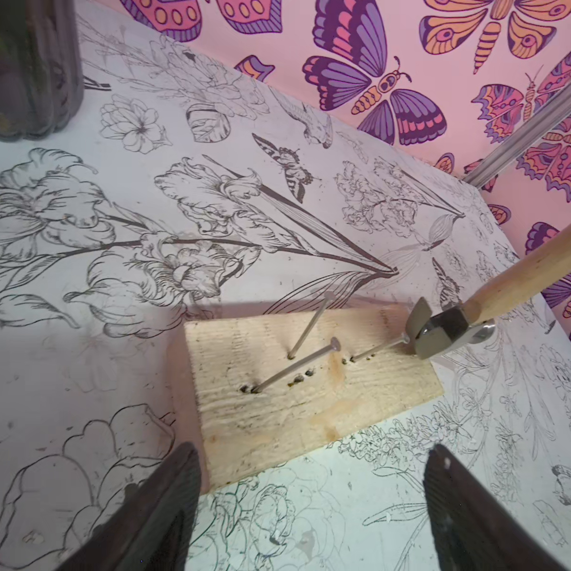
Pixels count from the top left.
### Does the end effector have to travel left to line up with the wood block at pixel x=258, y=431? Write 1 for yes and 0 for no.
1

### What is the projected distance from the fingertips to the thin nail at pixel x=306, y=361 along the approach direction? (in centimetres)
7.8

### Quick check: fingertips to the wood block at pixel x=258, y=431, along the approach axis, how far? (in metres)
0.054

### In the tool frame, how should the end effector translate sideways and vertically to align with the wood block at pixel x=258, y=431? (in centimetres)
left 2.9 / down 5.4

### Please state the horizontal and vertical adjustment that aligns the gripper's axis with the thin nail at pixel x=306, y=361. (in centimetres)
left 0.5 / down 3.1

